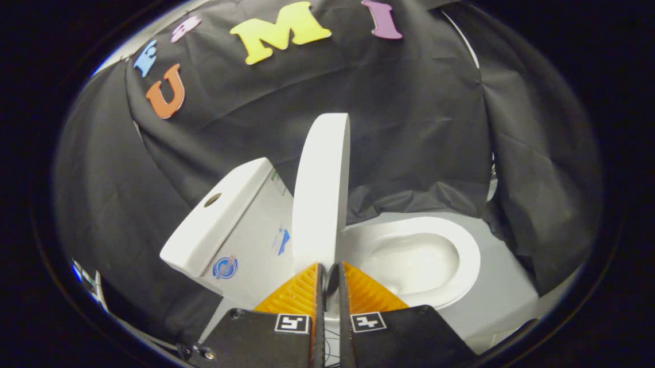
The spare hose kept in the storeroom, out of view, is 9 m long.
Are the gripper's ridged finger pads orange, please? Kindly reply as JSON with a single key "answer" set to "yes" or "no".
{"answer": "yes"}
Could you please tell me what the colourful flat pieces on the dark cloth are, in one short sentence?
They are letters of the alphabet.
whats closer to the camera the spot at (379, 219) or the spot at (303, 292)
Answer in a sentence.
Out of the spot at (379, 219) and the spot at (303, 292), closest to the camera is the spot at (303, 292).
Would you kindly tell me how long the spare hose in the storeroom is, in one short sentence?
The spare hose is 9 m long.
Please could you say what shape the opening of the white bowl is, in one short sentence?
The opening of the bowl is oval.
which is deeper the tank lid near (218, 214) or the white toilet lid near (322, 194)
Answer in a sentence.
Depth comparison of the tank lid near (218, 214) and the white toilet lid near (322, 194): the farther is the tank lid.
